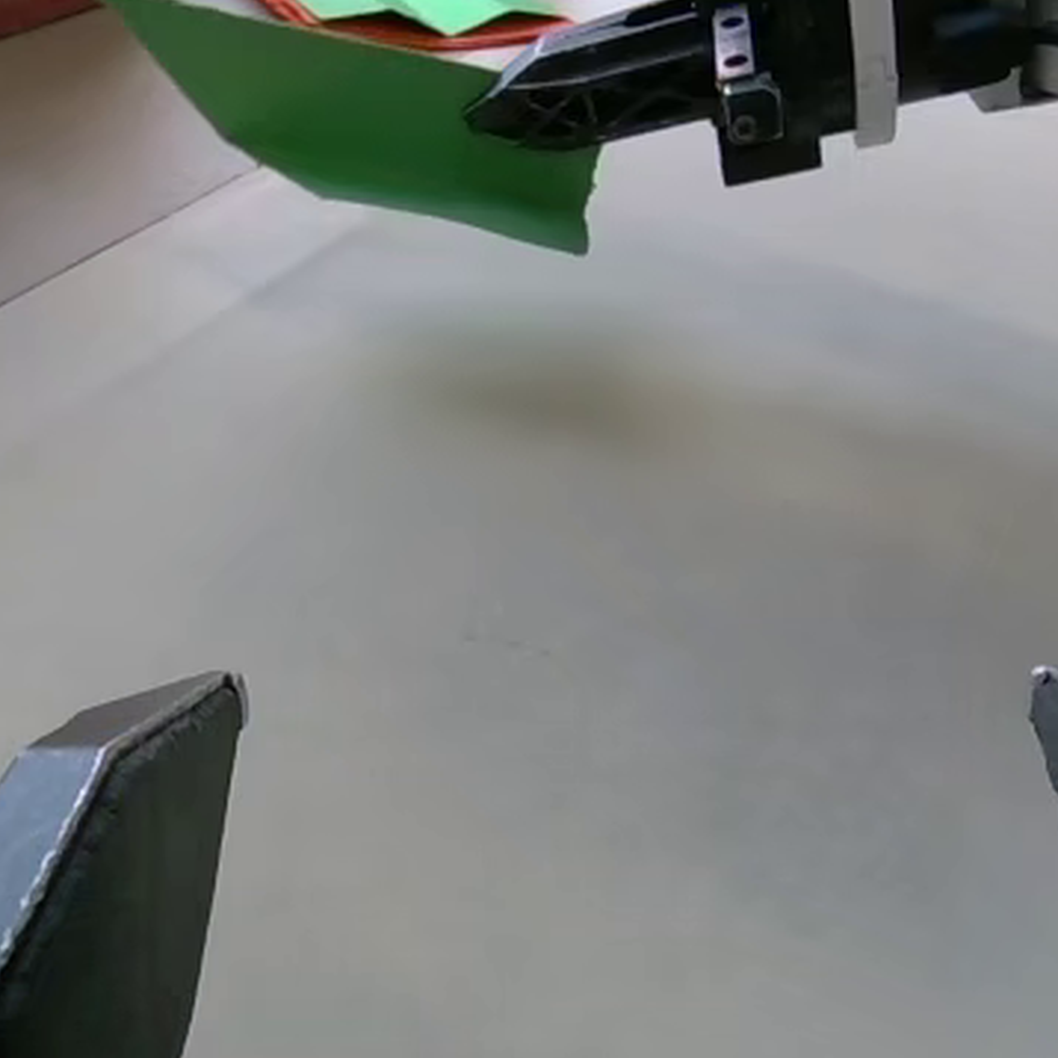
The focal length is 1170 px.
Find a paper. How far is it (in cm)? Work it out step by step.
Pixel: (376, 125)
Edges: (171, 79), (592, 175)
Apparent size = sqrt((592 - 171)^2 + (175 - 79)^2) = 432 px
Actual size: about 13.3 cm
Depth = focal length * actual size / apparent size = 1170 * 13.3 / 432 = 36.0 cm
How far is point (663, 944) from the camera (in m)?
0.22
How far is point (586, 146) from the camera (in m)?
0.34
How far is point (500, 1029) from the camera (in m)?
0.20
